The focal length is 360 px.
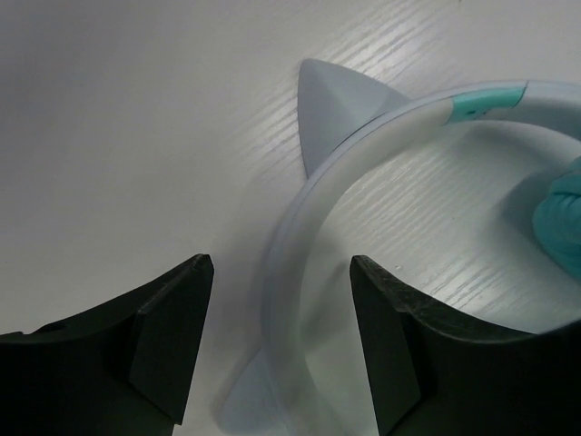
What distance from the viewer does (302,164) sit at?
0.508 feet

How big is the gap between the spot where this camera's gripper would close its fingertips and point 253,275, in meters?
0.017

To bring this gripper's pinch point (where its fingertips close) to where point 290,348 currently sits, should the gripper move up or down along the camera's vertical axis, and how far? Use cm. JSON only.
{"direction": "down", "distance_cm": 3.8}

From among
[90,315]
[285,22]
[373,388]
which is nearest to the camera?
[90,315]

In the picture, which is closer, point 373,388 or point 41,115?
point 373,388

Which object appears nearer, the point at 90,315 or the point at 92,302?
the point at 90,315

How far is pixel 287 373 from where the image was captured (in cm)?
15.4

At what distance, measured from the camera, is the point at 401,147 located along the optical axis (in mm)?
152

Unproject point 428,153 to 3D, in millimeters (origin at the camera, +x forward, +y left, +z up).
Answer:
(155, -60, 31)

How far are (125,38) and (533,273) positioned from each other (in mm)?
207

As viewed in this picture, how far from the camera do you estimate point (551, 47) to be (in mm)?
152

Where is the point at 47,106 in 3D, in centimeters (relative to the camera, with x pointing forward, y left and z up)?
(15.1, 10.5, 5.0)

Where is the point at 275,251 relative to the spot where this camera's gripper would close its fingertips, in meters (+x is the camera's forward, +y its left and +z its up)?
(0.005, 0.002, 0.004)

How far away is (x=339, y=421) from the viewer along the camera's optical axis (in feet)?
0.543

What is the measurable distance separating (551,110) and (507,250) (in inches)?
2.47

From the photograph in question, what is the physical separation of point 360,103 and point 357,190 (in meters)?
0.037

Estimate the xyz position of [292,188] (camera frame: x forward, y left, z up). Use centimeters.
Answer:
(15.6, 0.0, 1.5)

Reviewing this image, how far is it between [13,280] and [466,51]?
22.3cm

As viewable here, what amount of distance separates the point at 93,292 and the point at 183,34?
11.9 centimetres

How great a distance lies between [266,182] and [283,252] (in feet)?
0.103

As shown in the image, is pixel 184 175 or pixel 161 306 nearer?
pixel 161 306

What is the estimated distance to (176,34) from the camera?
0.489 ft

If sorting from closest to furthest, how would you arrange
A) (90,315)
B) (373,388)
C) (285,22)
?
(90,315) → (373,388) → (285,22)

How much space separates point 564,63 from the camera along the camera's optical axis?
0.153m

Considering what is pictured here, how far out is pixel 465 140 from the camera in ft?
0.509

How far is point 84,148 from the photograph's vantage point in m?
0.153

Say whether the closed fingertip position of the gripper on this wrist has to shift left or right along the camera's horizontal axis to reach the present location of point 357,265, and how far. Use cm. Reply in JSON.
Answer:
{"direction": "right", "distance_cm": 3.1}
